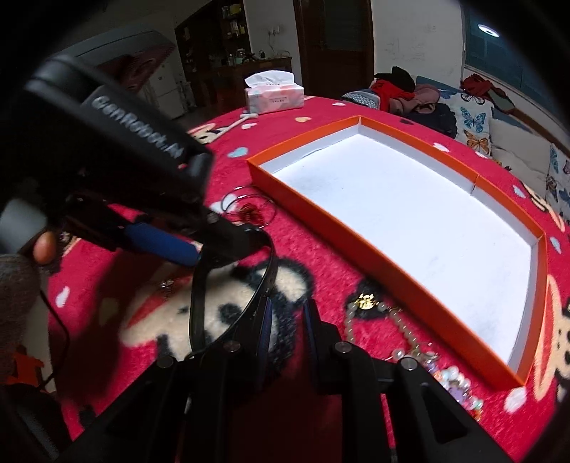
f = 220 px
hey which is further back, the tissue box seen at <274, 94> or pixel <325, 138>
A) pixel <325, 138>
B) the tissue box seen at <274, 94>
B
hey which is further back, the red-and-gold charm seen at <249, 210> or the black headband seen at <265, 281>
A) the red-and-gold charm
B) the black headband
A
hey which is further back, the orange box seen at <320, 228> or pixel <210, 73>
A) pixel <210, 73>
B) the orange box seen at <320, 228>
A
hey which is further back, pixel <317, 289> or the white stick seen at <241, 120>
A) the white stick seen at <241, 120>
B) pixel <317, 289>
A
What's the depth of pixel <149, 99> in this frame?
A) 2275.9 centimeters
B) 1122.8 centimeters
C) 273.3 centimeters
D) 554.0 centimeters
C
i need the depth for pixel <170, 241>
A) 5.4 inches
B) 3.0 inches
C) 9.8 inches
A
